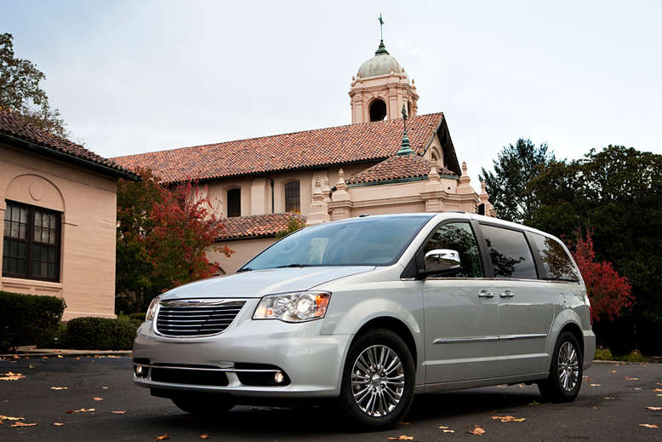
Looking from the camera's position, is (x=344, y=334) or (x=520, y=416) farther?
(x=520, y=416)

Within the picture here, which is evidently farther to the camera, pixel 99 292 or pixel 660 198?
pixel 660 198

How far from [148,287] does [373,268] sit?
26.7 m

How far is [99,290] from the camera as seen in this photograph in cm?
2295

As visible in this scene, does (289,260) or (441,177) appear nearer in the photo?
(289,260)

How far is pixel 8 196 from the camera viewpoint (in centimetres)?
1986

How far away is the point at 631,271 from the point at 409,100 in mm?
21245

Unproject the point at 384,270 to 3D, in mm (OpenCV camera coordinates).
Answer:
(448, 416, 6301)

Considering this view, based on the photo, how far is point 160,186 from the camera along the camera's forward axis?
36.3 meters

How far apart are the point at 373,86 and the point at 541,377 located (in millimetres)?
50101

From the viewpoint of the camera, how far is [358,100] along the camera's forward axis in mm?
56938

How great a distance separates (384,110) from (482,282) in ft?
168

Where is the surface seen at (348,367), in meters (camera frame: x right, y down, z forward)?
(0.13, 1.12, 5.73)

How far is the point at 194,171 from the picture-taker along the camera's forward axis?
46.6 meters

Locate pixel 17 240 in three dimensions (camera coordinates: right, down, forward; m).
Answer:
(-8.39, 0.52, 20.02)

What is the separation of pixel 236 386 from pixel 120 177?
19.5 metres

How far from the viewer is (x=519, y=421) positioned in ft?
21.7

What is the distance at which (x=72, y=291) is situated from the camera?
21766 millimetres

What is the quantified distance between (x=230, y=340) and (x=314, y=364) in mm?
654

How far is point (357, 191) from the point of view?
31.8 metres

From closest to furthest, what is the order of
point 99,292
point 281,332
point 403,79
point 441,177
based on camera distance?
1. point 281,332
2. point 99,292
3. point 441,177
4. point 403,79

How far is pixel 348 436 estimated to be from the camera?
5.69 meters

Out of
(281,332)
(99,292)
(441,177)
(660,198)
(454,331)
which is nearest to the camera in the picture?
(281,332)
